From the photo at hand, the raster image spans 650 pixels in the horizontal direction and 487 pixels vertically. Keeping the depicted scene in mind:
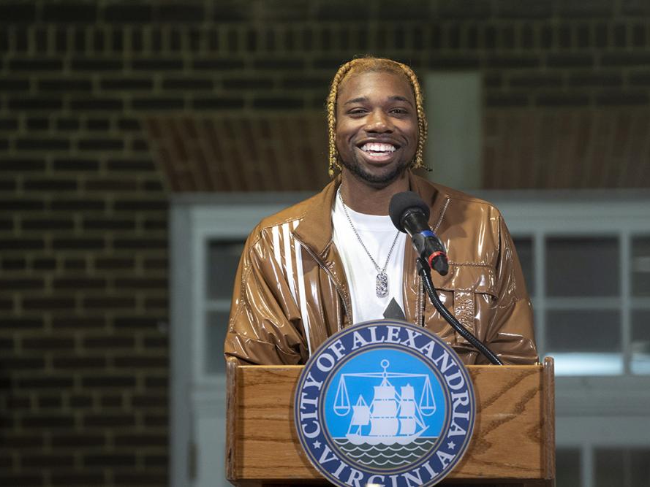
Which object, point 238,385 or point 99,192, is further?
point 99,192

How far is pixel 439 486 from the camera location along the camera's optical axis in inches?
180

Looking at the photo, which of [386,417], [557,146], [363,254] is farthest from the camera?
[557,146]

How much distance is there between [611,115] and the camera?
10611 millimetres

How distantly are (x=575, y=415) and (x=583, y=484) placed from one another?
0.30 meters

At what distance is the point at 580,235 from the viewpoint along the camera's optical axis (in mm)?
10963

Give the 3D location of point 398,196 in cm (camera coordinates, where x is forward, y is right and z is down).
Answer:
(474, 14, -9)

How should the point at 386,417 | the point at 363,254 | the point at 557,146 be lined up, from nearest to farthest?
the point at 386,417
the point at 363,254
the point at 557,146

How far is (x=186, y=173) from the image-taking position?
1086 centimetres

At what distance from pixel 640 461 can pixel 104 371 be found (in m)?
2.38

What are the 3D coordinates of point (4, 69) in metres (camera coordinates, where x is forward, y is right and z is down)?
(11.00, -1.43, -0.78)

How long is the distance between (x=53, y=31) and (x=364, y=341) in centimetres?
681

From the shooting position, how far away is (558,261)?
11.0 m

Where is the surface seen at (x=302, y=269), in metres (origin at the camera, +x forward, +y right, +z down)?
(5.23, -0.05, 0.06)

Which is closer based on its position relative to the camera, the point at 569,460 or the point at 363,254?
the point at 363,254

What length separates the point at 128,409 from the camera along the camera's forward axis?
35.2 feet

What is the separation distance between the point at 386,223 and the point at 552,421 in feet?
3.93

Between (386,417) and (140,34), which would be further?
(140,34)

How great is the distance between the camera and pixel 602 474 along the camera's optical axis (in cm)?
1079

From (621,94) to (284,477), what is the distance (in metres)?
6.54

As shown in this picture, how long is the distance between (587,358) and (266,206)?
158 cm

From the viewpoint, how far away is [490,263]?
519 cm

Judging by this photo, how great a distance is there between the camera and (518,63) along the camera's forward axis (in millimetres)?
10722
